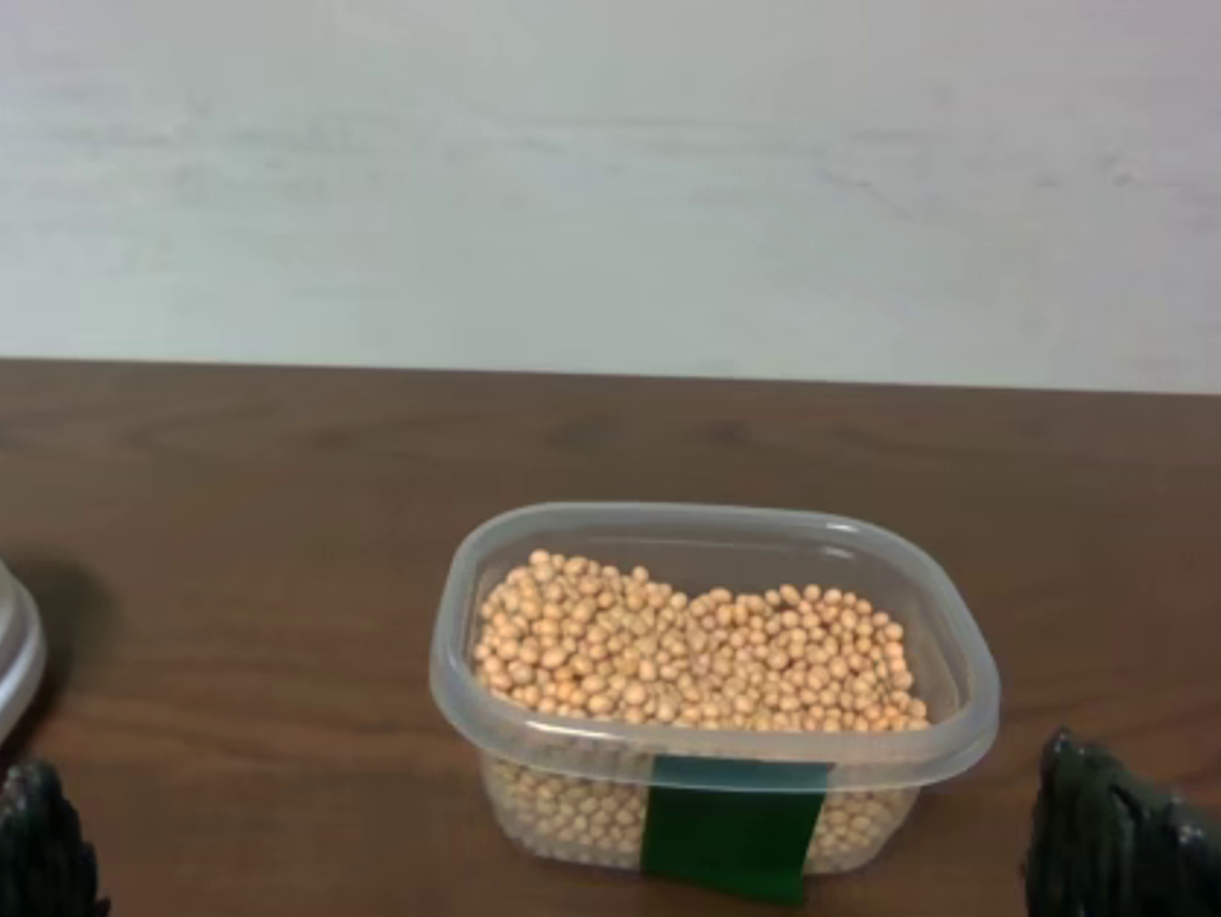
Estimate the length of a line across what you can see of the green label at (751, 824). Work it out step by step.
True span ≈ 4.8 cm
Opposite edges: (650, 808), (811, 835)
Apparent span = sqrt((811 - 650)^2 + (835 - 808)^2) = 163 px
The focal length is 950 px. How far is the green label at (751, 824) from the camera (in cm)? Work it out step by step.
Depth = focal length * true span / apparent span = 950 * 4.8 / 163 = 28.0 cm
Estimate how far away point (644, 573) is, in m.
0.335
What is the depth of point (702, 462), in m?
0.525
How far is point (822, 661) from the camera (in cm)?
30.7
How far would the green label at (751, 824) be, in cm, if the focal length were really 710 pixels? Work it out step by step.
Depth = focal length * true span / apparent span = 710 * 4.8 / 163 = 20.9 cm
